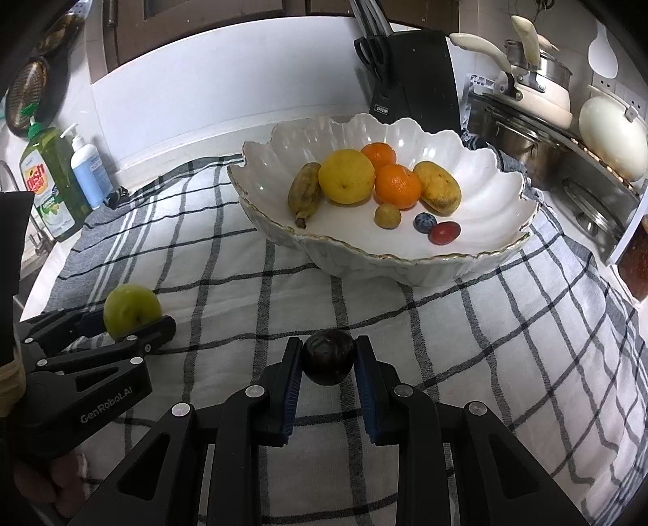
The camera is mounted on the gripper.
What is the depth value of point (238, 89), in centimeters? Approx. 31.6 centimeters
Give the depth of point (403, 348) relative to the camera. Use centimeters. Approx. 15.4 centimeters
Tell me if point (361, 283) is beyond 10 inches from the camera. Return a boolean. False
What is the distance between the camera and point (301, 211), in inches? Approx. 8.6 inches
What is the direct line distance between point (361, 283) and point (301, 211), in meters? Approx. 0.086 meters
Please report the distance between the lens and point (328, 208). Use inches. Approx. 9.3 inches
